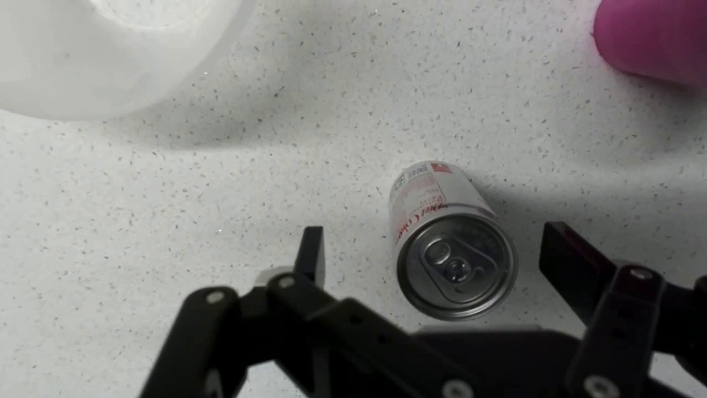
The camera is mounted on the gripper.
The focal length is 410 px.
The depth of the can at (455, 265) is 7 inches.
The picture puts point (372, 63) at a depth of 10 inches.
Of point (17, 251) and point (331, 79), the one with the larger depth is point (17, 251).
